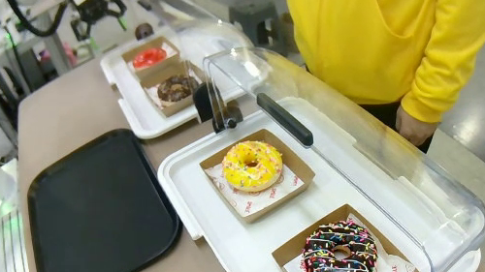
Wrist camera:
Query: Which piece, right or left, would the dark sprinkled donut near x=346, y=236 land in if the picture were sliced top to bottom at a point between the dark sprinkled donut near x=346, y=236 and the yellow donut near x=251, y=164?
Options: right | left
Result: right
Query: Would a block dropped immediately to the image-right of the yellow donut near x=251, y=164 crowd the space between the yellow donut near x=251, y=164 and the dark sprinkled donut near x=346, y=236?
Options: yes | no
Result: yes
